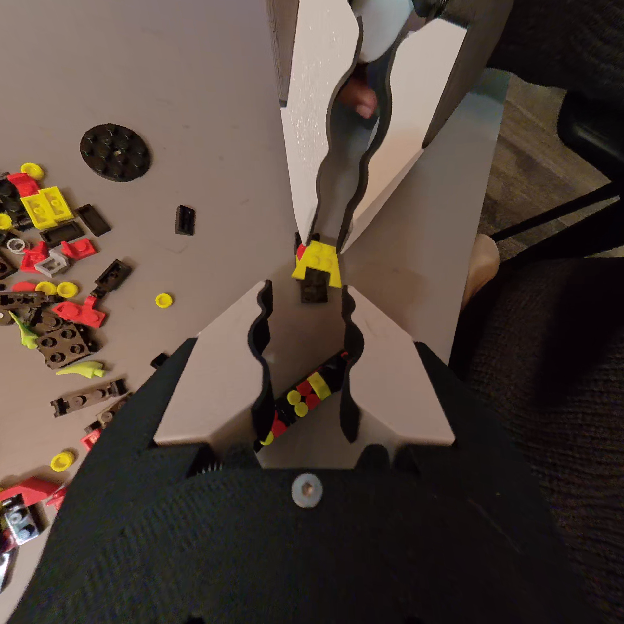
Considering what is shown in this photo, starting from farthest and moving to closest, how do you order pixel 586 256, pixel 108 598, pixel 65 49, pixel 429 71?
1. pixel 586 256
2. pixel 65 49
3. pixel 429 71
4. pixel 108 598

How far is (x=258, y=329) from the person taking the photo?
0.102m

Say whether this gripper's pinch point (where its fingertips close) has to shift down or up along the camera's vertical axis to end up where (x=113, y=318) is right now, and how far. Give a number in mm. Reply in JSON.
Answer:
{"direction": "down", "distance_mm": 18}

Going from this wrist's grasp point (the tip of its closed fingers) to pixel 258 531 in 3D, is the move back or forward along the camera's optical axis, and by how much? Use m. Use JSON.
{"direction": "back", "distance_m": 0.108}

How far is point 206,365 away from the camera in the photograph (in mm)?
83

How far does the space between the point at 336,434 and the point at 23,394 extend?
16.1 cm

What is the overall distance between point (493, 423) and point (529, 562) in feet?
0.092

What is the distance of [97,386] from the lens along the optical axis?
13.2 centimetres

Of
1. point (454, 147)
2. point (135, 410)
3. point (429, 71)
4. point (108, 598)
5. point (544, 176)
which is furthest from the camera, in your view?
point (544, 176)

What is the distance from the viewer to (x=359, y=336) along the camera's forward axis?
99mm

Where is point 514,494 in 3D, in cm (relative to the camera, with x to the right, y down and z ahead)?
(4.1, 3.7, 5.3)

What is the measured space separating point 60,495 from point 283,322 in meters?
0.131

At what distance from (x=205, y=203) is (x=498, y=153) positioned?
167.2cm

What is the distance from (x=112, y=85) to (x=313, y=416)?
22.8 cm

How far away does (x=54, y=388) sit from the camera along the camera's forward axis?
0.416ft

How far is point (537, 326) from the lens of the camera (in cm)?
18.1

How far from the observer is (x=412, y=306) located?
0.639ft

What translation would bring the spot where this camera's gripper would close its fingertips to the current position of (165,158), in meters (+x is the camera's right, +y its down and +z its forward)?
(-0.087, -0.077, 0.002)

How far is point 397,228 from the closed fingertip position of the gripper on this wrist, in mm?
94

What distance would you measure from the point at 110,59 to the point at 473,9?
0.620 ft

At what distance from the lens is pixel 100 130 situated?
0.470ft

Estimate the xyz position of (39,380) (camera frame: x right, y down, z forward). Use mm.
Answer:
(-131, 33, 125)

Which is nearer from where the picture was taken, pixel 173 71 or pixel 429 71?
pixel 429 71

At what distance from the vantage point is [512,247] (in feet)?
4.056

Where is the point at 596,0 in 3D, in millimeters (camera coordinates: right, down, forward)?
(170, -186, 156)

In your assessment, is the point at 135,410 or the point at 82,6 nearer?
the point at 135,410

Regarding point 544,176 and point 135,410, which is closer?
point 135,410
